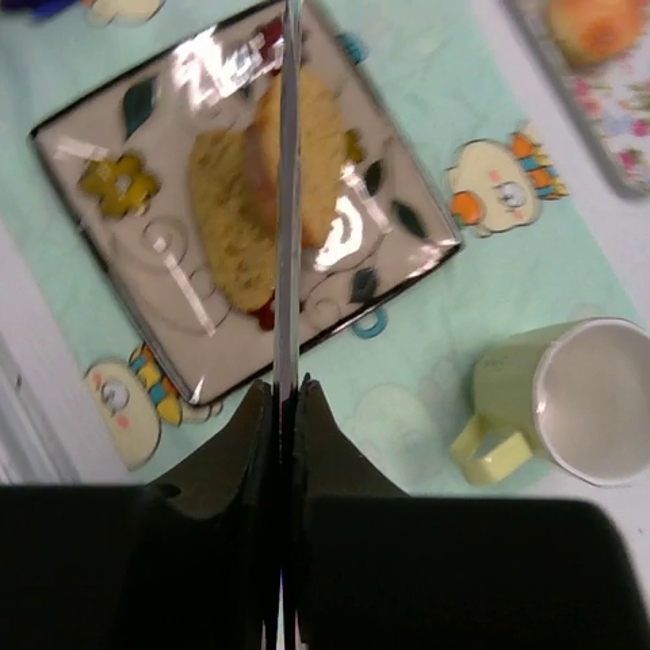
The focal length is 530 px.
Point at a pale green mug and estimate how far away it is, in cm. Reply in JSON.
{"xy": [591, 398], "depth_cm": 27.4}
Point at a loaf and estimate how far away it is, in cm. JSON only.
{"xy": [225, 218], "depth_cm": 32.5}
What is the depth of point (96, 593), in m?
0.03
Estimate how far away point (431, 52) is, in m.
0.38
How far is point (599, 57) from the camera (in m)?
0.36
